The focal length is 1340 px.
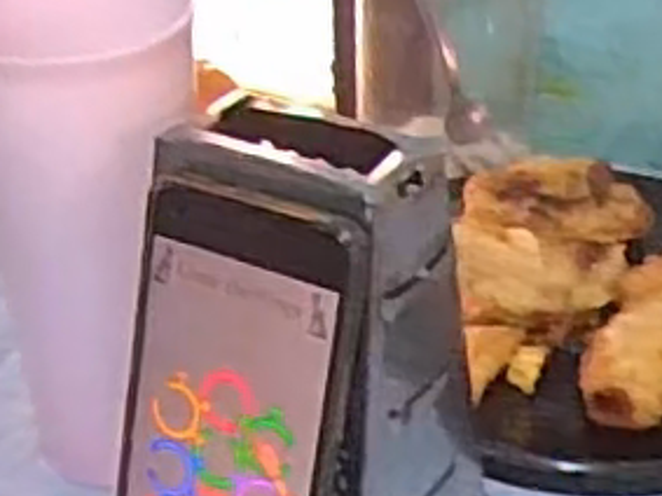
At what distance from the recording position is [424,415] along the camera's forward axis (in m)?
0.46

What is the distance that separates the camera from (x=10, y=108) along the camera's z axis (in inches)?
17.15

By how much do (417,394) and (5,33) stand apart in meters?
0.18

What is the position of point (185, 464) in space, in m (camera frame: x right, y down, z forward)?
(-0.048, 0.072, 0.442)

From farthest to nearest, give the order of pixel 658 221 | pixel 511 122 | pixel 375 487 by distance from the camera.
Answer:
pixel 511 122 > pixel 658 221 > pixel 375 487

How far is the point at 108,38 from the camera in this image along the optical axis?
44.4 centimetres

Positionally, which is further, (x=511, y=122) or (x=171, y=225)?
(x=511, y=122)

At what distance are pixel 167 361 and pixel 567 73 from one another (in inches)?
13.79

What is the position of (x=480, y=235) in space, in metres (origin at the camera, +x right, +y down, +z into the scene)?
(0.066, -0.006, 0.602)

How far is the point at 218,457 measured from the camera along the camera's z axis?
0.43m

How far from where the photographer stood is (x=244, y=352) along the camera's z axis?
42.2 cm

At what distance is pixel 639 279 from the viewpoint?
0.59 metres

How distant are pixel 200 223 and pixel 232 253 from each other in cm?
1.5

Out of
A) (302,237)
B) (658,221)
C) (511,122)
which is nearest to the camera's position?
(302,237)

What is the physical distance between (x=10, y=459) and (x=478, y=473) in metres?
0.19

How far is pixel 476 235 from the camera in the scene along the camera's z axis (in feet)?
1.98

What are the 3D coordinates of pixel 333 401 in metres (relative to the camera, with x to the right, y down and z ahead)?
(0.001, 0.047, 0.413)

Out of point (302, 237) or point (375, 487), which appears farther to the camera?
point (375, 487)

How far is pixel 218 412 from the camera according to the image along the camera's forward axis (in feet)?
1.42

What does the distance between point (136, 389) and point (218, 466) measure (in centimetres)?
3.9

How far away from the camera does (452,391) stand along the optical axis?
468 mm

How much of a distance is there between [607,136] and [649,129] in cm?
2.1

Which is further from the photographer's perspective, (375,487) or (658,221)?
(658,221)
